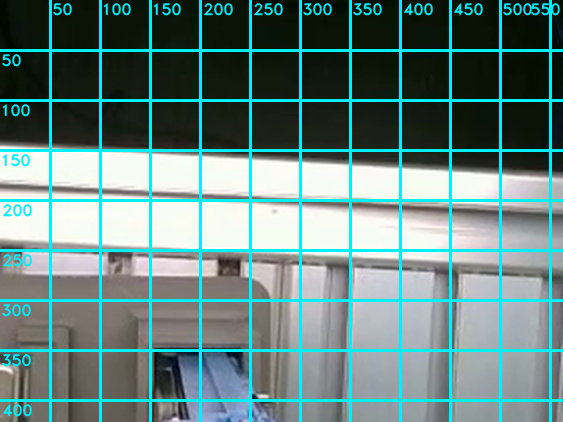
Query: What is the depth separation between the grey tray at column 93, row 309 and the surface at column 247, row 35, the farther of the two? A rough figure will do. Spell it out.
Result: eighty-five centimetres
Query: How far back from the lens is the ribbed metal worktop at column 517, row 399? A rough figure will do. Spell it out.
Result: thirty centimetres
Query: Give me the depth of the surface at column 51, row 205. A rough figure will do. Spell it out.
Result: twenty-eight centimetres
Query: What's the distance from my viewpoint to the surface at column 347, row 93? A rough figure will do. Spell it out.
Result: one hundred fifteen centimetres
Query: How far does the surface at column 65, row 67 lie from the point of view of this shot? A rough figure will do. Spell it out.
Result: one hundred eight centimetres
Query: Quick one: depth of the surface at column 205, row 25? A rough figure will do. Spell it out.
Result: one hundred eleven centimetres
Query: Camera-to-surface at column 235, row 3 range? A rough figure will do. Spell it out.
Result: one hundred twelve centimetres
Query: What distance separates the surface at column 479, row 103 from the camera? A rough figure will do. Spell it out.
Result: one hundred eighteen centimetres
